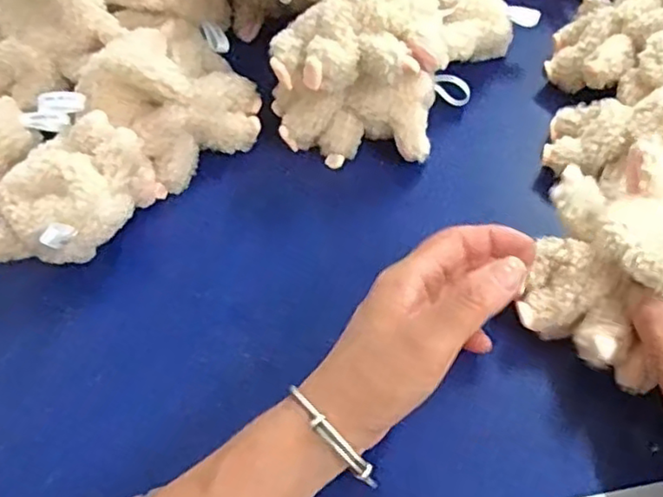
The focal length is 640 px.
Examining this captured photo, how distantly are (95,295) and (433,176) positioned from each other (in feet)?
0.810

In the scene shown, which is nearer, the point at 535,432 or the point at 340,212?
the point at 535,432

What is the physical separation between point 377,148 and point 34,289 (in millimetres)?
256

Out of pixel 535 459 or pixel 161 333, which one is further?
pixel 161 333

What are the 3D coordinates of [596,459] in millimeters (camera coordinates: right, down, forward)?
(146, 116, 332)

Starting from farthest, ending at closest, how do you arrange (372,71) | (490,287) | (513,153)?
(513,153) > (372,71) > (490,287)

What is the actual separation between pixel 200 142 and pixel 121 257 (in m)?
0.098

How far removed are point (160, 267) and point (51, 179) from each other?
8.6 centimetres

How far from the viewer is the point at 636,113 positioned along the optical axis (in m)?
0.397

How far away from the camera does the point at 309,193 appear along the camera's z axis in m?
0.475

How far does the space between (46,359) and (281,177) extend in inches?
7.81

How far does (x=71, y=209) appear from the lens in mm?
417

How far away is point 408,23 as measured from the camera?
419 millimetres

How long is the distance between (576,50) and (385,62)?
0.157 metres

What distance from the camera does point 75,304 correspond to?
44.7cm

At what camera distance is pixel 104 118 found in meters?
0.449

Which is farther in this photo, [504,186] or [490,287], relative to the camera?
[504,186]

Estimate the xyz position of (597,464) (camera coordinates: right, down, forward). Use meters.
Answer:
(0.145, 0.118, 0.330)

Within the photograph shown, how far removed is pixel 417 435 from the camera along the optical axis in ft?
1.174

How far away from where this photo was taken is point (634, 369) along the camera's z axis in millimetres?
325

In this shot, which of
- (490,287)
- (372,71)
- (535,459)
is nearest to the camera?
(490,287)

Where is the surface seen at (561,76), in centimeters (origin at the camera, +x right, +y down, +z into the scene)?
(17.5, -13.0, 46.6)

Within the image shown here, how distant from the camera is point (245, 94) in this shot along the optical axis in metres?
0.488
